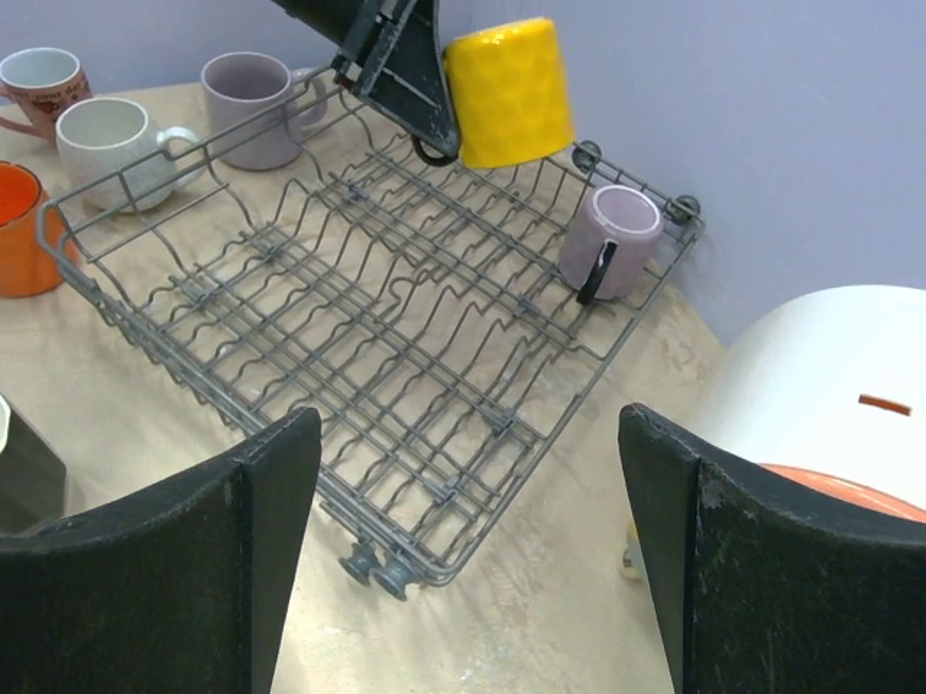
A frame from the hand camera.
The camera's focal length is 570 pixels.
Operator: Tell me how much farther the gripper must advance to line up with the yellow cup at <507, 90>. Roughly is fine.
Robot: 11 in.
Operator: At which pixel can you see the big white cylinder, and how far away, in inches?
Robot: <825, 376>, 12 in
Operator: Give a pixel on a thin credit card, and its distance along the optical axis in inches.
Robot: Not in this picture.
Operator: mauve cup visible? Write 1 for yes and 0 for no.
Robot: 1
